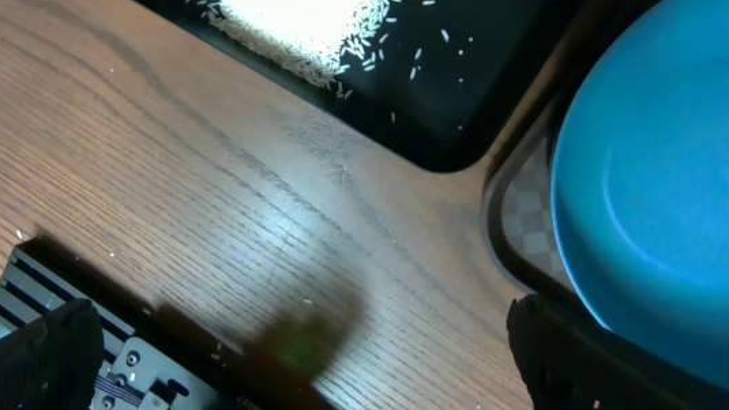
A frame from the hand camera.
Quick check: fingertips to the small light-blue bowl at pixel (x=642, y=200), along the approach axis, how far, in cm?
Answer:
To be level with the small light-blue bowl at pixel (x=642, y=200), the gripper must still advance 13.7 centimeters.
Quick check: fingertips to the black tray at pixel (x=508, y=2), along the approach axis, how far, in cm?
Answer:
To be level with the black tray at pixel (x=508, y=2), the gripper must still advance 18.7 centimeters.
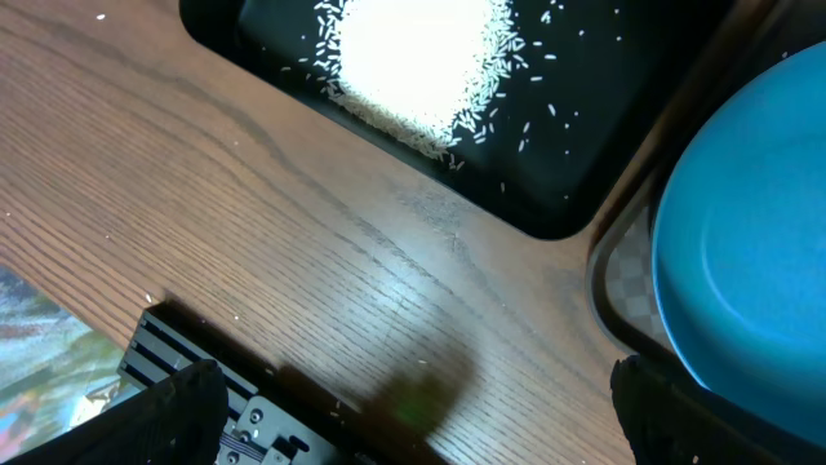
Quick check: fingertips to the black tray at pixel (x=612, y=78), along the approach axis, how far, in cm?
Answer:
To be level with the black tray at pixel (x=612, y=78), the gripper must still advance 18.7 centimeters.
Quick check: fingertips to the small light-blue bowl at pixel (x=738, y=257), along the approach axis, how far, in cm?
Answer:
To be level with the small light-blue bowl at pixel (x=738, y=257), the gripper must still advance 13.9 centimeters.
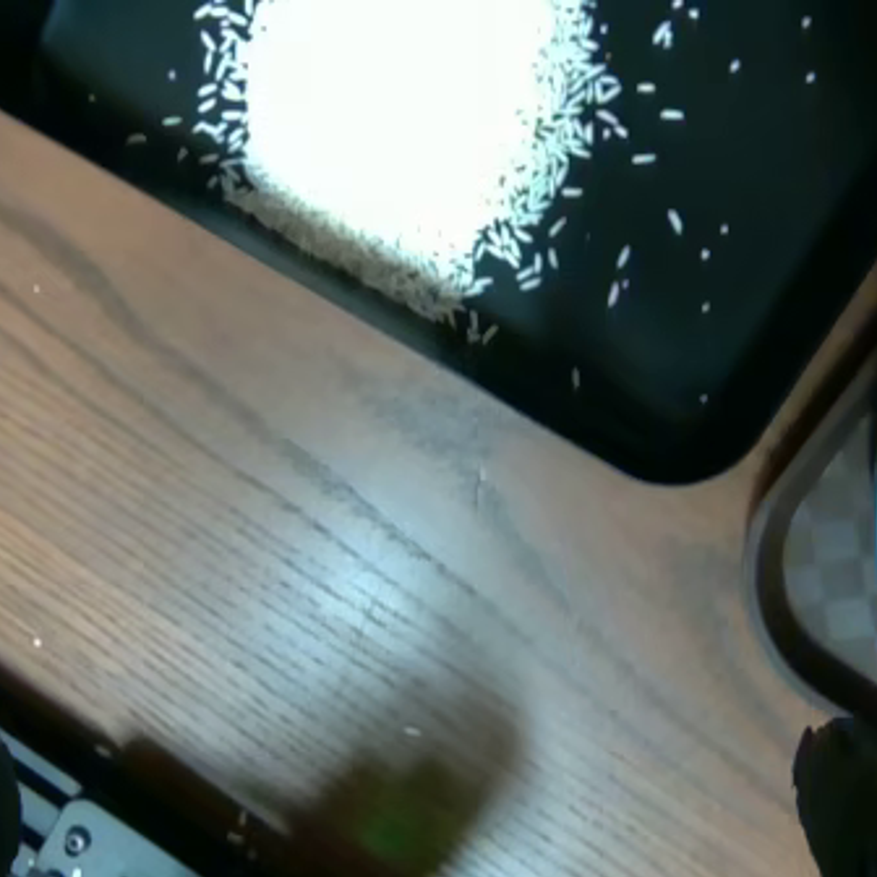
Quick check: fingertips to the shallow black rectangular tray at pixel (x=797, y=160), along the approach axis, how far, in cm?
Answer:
To be level with the shallow black rectangular tray at pixel (x=797, y=160), the gripper must still advance 18.6 centimeters.
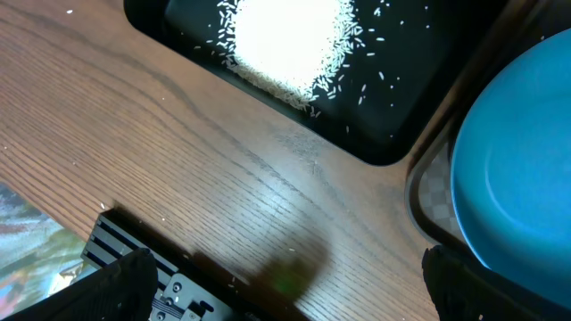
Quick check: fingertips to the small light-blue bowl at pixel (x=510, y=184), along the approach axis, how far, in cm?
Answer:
To be level with the small light-blue bowl at pixel (x=510, y=184), the gripper must still advance 13.7 centimeters.
